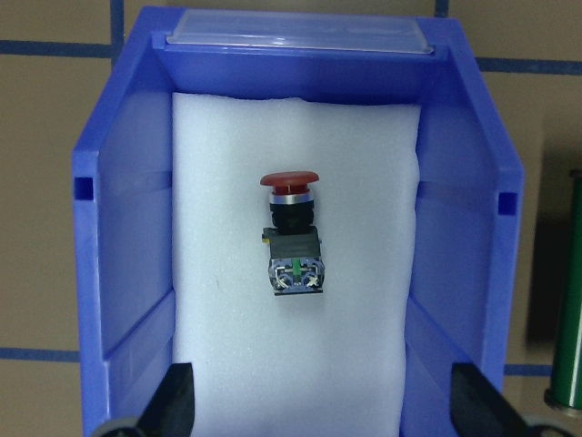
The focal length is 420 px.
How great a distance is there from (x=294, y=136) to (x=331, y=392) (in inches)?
7.50

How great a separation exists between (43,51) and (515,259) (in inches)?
13.38

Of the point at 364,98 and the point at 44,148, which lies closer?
the point at 364,98

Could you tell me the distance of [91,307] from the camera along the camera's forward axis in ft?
0.641

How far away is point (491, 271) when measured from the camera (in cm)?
19.3

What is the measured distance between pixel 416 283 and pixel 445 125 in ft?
0.356

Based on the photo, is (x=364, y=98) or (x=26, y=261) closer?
(x=364, y=98)

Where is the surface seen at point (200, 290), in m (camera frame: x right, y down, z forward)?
(-0.067, 0.051, 0.305)

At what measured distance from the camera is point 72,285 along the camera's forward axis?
33.5 centimetres

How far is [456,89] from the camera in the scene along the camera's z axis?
23.4 cm

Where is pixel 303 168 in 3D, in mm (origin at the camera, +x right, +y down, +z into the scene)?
(7, -36, 293)

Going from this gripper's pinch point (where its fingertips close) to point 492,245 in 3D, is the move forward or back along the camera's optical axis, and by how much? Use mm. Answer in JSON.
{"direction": "forward", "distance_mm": 32}

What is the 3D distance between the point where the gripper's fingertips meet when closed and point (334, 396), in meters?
0.173

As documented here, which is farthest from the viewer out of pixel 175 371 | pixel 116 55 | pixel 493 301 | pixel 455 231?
pixel 116 55

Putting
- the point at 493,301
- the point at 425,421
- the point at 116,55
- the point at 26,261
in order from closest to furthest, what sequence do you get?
the point at 493,301 < the point at 425,421 < the point at 116,55 < the point at 26,261

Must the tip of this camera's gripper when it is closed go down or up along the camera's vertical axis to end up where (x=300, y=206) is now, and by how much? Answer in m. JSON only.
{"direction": "up", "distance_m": 0.066}

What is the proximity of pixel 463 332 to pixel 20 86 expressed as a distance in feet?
1.130

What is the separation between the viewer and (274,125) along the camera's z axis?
11.35 inches

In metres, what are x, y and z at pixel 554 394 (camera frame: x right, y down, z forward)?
(0.177, 0.119, 0.285)

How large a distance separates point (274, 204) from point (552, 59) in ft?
0.784

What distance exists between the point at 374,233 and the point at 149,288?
0.155m

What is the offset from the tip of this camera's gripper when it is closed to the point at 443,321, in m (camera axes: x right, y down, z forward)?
(0.075, 0.001, 0.085)

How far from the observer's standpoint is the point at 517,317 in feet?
1.117

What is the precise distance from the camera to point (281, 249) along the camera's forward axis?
27.0 centimetres

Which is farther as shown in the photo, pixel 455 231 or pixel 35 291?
pixel 35 291

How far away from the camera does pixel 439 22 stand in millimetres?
263

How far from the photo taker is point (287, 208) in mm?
267
